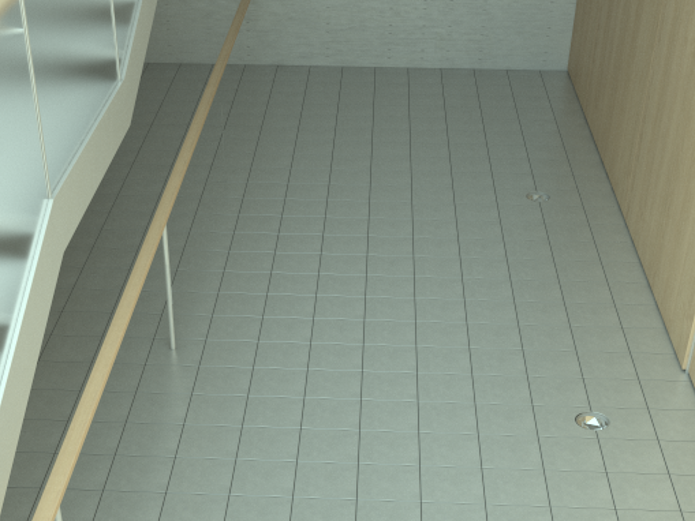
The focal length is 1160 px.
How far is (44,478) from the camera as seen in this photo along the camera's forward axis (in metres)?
5.86

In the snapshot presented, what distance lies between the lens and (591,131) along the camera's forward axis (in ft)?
35.0

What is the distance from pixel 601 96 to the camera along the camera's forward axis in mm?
10368

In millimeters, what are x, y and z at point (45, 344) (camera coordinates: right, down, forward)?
(-1845, 503, 7146)

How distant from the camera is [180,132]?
10.6 meters

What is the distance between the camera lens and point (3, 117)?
425cm

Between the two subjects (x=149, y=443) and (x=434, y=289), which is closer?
(x=149, y=443)

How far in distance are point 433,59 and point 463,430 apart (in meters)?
6.61

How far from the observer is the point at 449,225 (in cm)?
887

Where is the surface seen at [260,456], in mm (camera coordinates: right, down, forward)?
(-460, 1016, 6083)

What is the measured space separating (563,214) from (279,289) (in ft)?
8.01

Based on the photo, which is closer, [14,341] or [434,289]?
[14,341]

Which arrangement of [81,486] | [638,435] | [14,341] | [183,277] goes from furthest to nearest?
[183,277], [638,435], [81,486], [14,341]

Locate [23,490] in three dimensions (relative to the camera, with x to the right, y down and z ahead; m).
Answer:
(-1.64, 1.14, 5.76)

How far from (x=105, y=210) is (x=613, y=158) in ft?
12.9

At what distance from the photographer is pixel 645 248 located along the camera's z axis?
8.24 metres

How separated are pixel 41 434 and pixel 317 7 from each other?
6910mm

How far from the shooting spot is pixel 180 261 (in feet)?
27.1

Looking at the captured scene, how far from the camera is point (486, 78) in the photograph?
1209 cm

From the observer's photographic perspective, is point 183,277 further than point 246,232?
No

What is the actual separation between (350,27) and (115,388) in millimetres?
6400

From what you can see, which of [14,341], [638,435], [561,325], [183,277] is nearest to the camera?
[14,341]

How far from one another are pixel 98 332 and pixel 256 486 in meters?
1.95
